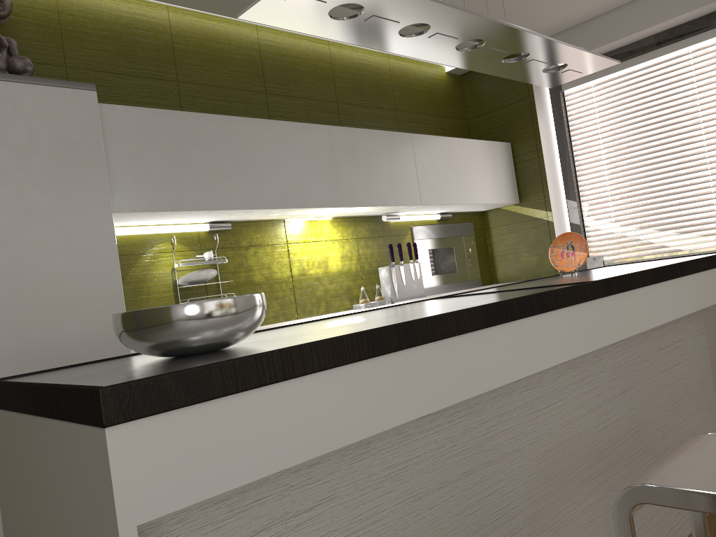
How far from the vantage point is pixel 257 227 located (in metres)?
3.23

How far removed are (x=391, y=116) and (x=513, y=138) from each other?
3.06 ft

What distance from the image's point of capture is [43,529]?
1088 mm

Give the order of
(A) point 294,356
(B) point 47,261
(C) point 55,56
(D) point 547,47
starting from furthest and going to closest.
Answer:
(C) point 55,56 > (D) point 547,47 > (B) point 47,261 > (A) point 294,356

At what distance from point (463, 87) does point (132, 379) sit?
13.6 feet

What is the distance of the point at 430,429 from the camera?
158cm

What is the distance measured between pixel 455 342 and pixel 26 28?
90.8 inches

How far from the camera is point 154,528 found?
1071 mm

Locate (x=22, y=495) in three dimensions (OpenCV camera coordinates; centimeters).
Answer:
(-63, 43, 117)

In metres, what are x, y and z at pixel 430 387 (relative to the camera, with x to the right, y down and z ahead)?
(0.15, 0.25, 1.29)

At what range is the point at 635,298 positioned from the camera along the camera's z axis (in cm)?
201

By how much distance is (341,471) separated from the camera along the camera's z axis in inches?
53.7

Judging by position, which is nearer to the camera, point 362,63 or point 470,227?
point 362,63

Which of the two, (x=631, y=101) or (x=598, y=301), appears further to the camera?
(x=631, y=101)

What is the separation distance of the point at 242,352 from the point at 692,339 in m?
2.45

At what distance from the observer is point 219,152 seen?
108 inches

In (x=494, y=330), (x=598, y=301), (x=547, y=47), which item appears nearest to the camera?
(x=494, y=330)

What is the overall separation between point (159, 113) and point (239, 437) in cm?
194

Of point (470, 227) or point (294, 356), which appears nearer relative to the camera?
point (294, 356)

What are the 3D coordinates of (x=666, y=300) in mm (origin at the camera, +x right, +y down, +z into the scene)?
(1088, 112, 2185)

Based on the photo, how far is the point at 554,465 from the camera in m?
1.94

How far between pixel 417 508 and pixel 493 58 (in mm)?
1624

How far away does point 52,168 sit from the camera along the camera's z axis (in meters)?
2.13
